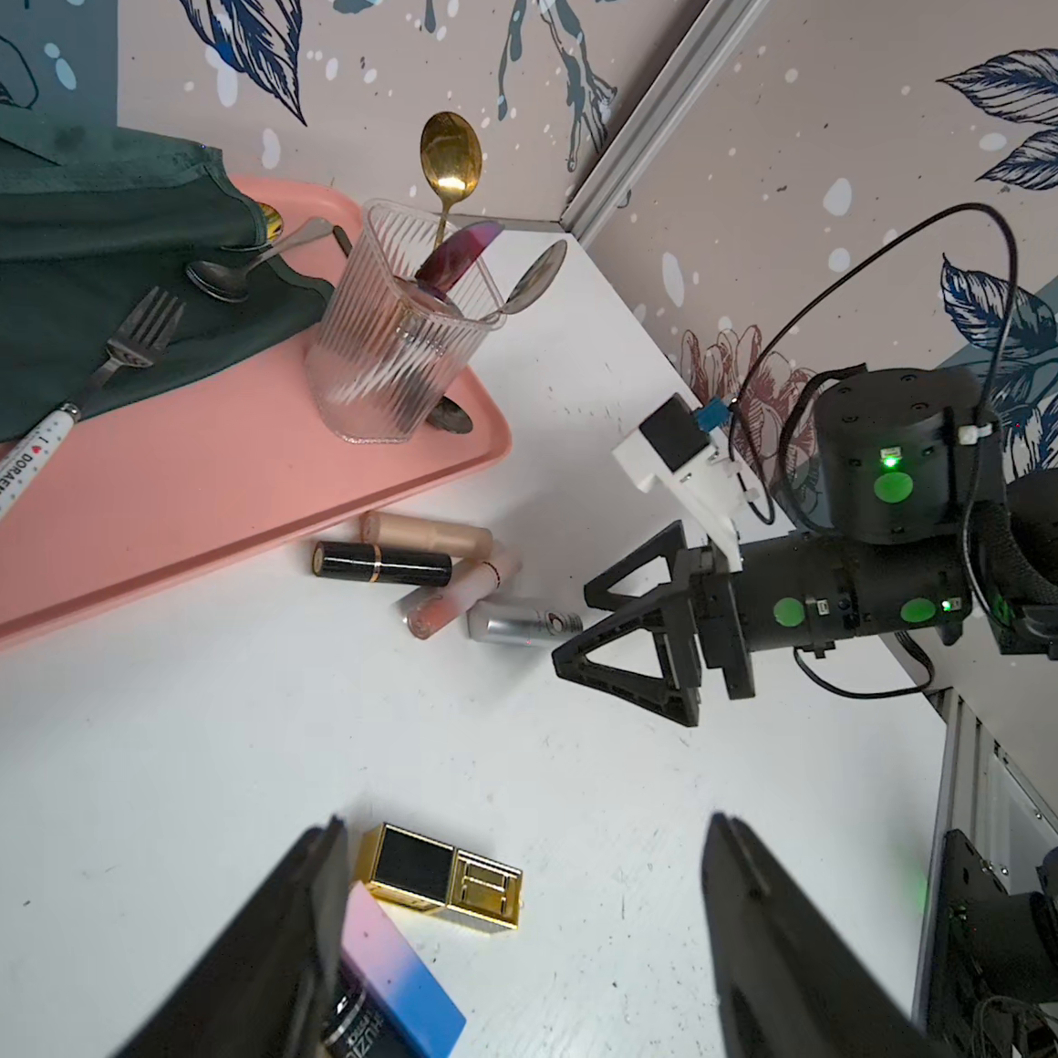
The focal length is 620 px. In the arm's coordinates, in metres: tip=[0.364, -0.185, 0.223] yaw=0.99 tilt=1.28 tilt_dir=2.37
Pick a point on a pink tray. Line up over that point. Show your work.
Pink tray: pixel (206, 474)
Spot straight below the gripper: (214, 998)
Error right in the picture ≈ -0.075 m
Error up in the picture ≈ 0.203 m
Picture right, in the arm's axes = (cos(yaw), sin(yaw)) = (cos(0.99), sin(0.99)) = (0.549, 0.836)
Picture up, in the arm's axes = (-sin(yaw), cos(yaw)) = (-0.836, 0.549)
Move = error right × picture right + error up × picture up = -0.075 × (0.549, 0.836) + 0.203 × (-0.836, 0.549) = (-0.211, 0.049) m
Goal = tip + move = (0.364, -0.185) + (-0.211, 0.049) = (0.153, -0.136) m
Length of the move = √((-0.211)² + 0.049²) = 0.217 m
Lined up before the move (within 0.02 m)? 0.217 ≥ 0.02, so no
